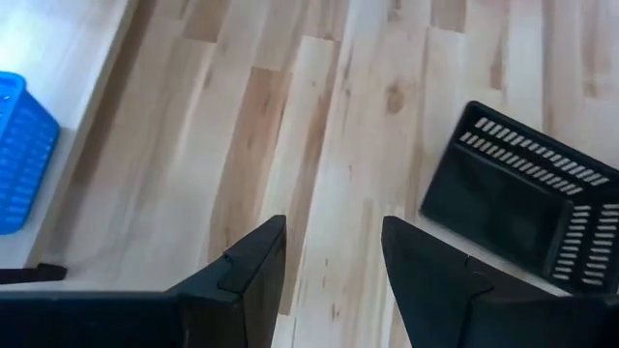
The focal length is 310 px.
[request] Measuring sideways from the blue basket near x=29, y=126, which edge of the frame, left or right, could a ruler reach only in the longest distance?
[reply] Right.
[request] Which direction, left or right, would you tug the blue basket near x=29, y=126 to get it farther from the middle of the image?
[reply] Left.
[request] Which side of the photo is the black basket near x=523, y=194 not on, right or left?
[reply] Left.
